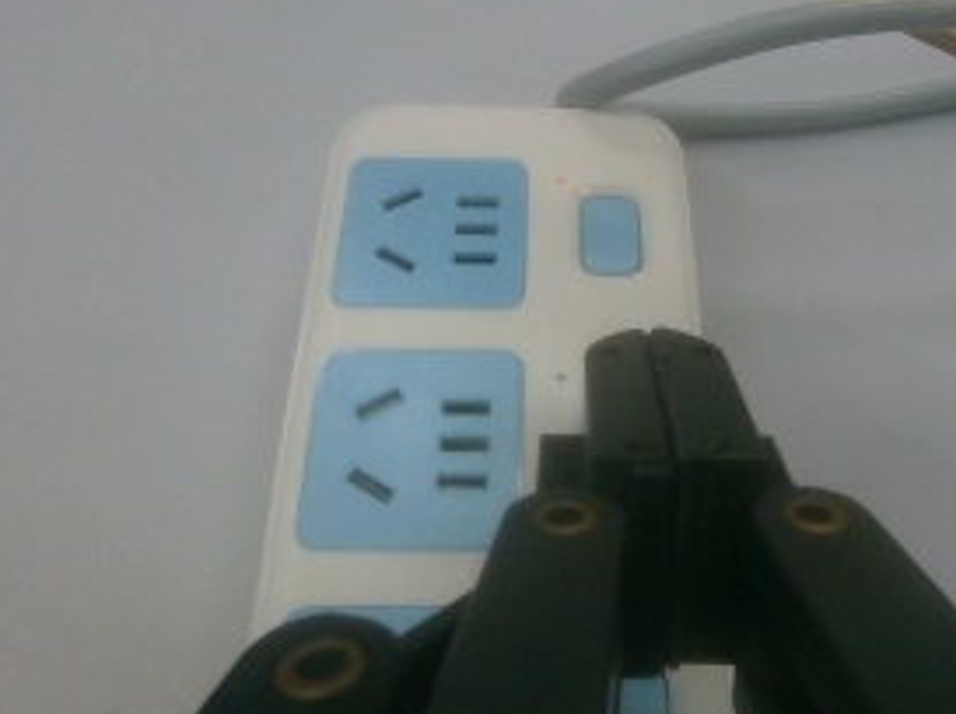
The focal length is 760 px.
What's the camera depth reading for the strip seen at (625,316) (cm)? about 13.6 centimeters
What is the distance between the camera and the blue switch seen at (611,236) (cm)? about 14.4 centimeters
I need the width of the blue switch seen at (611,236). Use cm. about 1.1 centimeters
